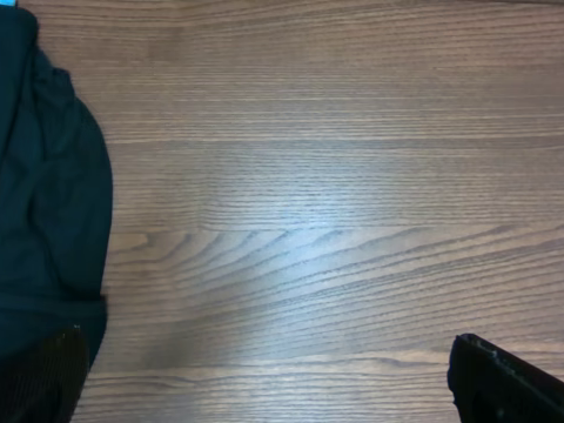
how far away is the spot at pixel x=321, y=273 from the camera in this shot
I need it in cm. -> 37.3 cm
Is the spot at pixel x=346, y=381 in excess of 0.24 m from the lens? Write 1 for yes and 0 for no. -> 1
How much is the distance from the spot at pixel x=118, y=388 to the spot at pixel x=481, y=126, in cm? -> 44.8 cm
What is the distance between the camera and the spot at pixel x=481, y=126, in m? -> 0.418 m
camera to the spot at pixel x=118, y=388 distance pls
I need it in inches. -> 13.1 in
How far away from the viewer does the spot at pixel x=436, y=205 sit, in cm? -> 39.9 cm
